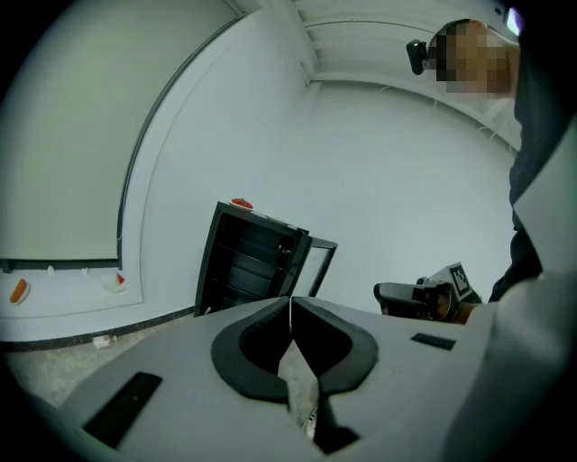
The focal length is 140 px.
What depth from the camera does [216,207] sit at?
50.5 cm

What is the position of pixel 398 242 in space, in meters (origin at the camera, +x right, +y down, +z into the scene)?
(0.832, 0.089, 0.871)

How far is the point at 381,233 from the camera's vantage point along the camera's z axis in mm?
925

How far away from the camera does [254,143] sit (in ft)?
3.252

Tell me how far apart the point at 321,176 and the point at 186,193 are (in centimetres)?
103.0

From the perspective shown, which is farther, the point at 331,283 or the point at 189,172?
the point at 331,283

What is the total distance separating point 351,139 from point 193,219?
1.446 metres

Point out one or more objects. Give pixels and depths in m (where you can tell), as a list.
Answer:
- red-food plate (241,203): 0.532 m
- fridge (249,263)

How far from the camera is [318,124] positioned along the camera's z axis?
1.183 meters

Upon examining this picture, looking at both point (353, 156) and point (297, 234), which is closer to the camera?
point (297, 234)

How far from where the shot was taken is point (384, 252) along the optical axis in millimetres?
906

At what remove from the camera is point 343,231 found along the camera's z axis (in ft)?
3.394

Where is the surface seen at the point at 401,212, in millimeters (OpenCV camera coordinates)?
(870, -141, 878)

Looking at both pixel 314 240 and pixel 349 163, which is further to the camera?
pixel 349 163

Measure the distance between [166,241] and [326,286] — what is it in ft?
3.868

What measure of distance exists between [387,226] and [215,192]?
1.277m

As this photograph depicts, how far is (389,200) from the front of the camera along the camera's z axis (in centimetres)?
91.7

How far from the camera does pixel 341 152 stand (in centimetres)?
108.3
